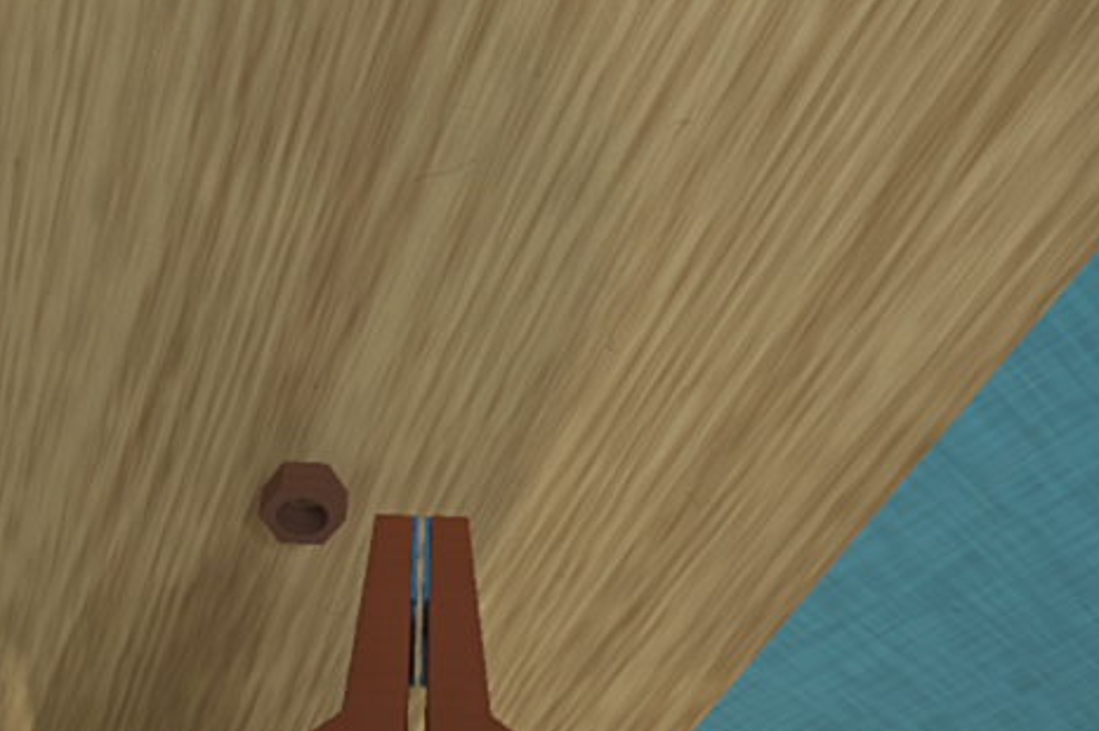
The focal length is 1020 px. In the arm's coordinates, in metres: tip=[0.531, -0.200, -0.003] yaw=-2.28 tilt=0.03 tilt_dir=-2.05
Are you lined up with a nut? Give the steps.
Nut: at (303, 517)
Where the gripper would land: (416, 313)
Gap right in the image ≈ -0.023 m
Gap up in the image ≈ -0.051 m
Image right, in the arm's axes = (cos(yaw), sin(yaw)) = (cos(-2.28), sin(-2.28)) = (-0.651, -0.759)
Image up, in the arm's axes = (-sin(yaw), cos(yaw)) = (0.759, -0.651)
Move = gap right · image right + gap up · image up = -0.023 · (-0.651, -0.759) + (-0.051) · (0.759, -0.651) = (-0.024, 0.051) m
Goal = tip + move = (0.531, -0.200) + (-0.024, 0.051) = (0.507, -0.149) m
Distance to move = √((-0.024)² + 0.051²) = 0.056 m
Lined up (within 0.02 m)? 0.056 ≥ 0.02, so no
